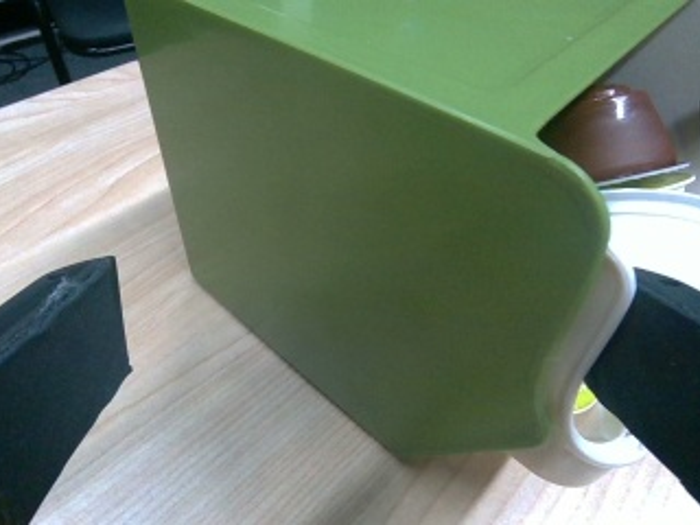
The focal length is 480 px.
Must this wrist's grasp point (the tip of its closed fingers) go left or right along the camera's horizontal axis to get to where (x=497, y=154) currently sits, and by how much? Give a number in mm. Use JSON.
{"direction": "right", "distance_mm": 25}

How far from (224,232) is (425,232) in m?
0.089

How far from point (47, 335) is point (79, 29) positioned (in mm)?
955

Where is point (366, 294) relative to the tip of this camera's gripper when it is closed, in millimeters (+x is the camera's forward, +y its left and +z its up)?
(11, -5, -1)

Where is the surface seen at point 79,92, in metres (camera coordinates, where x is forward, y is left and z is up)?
(0.319, 0.192, 0.121)

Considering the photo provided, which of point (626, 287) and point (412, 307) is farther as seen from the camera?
point (412, 307)

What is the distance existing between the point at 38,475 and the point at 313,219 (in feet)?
0.268

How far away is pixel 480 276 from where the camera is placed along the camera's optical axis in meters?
0.095

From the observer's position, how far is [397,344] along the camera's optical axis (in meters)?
0.127

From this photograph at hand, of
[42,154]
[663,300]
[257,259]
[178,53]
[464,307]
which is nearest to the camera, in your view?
[663,300]

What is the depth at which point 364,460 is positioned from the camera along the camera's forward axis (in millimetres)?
168

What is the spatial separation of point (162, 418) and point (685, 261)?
0.604 feet

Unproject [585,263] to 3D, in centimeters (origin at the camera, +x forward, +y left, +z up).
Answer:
(7.9, -3.7, 0.0)

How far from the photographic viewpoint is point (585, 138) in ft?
0.544

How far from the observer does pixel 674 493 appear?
0.565 feet

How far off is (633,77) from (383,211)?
0.426ft

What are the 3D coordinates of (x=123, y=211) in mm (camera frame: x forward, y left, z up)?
(243, 121, 27)

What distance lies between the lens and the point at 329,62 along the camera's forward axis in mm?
94

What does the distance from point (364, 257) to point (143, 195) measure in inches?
7.18

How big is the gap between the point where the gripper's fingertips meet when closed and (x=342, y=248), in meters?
0.014

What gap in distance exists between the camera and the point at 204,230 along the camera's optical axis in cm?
17.6

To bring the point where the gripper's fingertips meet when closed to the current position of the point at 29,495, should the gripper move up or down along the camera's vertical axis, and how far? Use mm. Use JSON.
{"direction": "down", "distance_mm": 24}

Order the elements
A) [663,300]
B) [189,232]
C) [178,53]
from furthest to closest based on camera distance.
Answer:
[189,232]
[178,53]
[663,300]

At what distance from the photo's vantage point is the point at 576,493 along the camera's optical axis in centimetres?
16.8

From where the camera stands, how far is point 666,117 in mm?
179

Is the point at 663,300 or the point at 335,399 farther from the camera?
the point at 335,399
